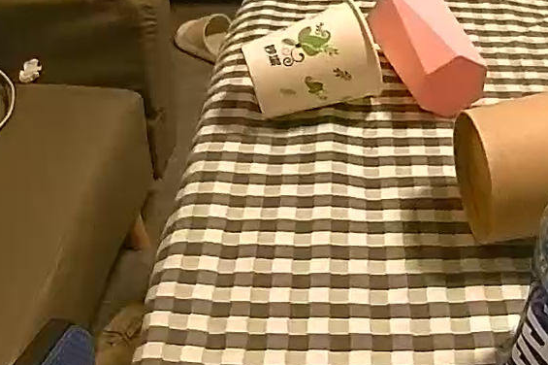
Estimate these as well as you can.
The white paper cup near <323, 59> to the brown paper cup near <517, 151>, how far? Answer: About 14.6 centimetres
Before the grasp: does the white paper cup near <323, 59> fit within a 20 centimetres grip aperture? Return a boolean. Answer: True
